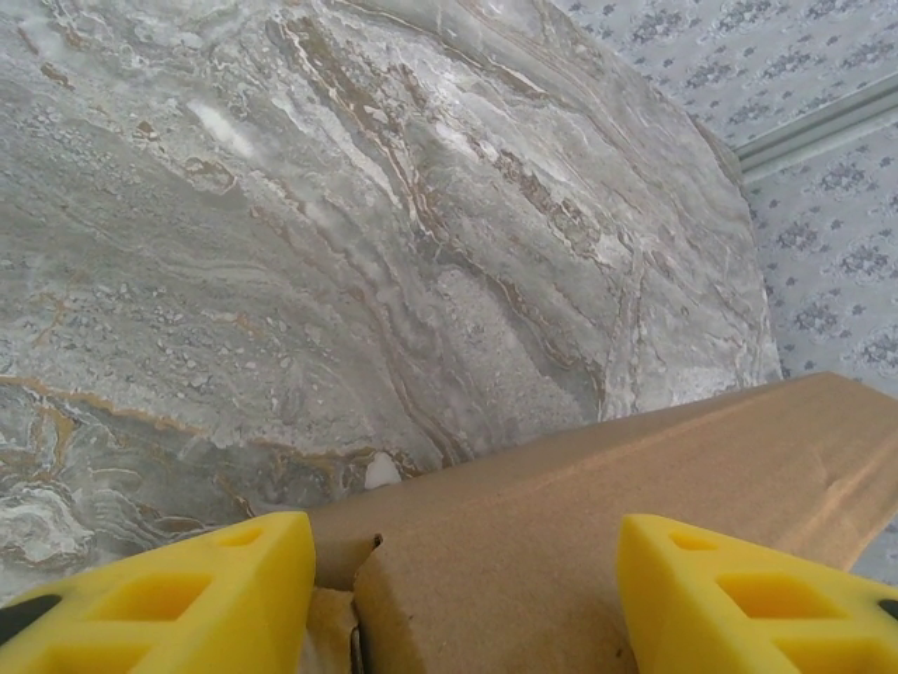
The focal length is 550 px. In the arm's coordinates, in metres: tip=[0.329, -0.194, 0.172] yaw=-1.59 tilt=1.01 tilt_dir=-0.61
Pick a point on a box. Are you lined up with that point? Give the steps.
Box: at (560, 520)
Going straight down, the gripper lands at: (450, 544)
Gap right in the picture ≈ 0.029 m
Gap up in the picture ≈ 0.005 m
Picture right, in the arm's axes = (cos(yaw), sin(yaw)) = (cos(-1.59), sin(-1.59)) = (-0.019, -1.000)
Picture up, in the arm's axes = (-sin(yaw), cos(yaw)) = (1.000, -0.019)
Move = gap right × picture right + gap up × picture up = 0.029 × (-0.019, -1.000) + 0.005 × (1.000, -0.019) = (0.004, -0.029) m
Goal = tip + move = (0.329, -0.194) + (0.004, -0.029) = (0.333, -0.223) m
Length of the move = √(0.004² + (-0.029)²) = 0.029 m
Lined up (within 0.02 m)? 0.029 ≥ 0.02, so no
